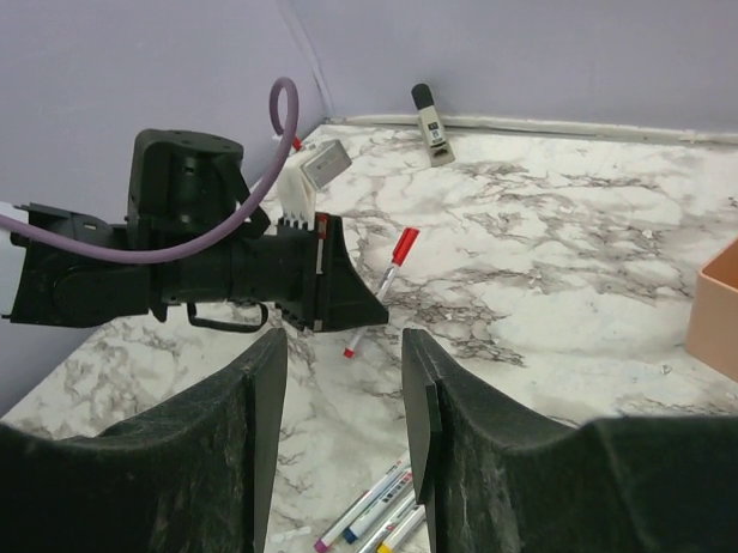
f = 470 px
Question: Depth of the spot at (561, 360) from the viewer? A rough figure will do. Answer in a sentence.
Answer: The distance between the camera and the spot at (561, 360) comes out to 39 centimetres.

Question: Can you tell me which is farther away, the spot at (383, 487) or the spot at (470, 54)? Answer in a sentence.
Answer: Comparing how far the spot at (383, 487) and the spot at (470, 54) are from the camera, the farther is the spot at (470, 54).

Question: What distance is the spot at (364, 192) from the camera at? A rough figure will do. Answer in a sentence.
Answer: The spot at (364, 192) appears at a camera distance of 66 centimetres.

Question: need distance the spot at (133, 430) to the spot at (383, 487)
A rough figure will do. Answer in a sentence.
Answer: The distance separating the spot at (133, 430) and the spot at (383, 487) is roughly 33 centimetres.

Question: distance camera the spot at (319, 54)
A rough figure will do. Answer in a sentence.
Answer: The depth of the spot at (319, 54) is 82 centimetres.

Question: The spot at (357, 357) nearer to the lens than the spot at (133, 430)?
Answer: no

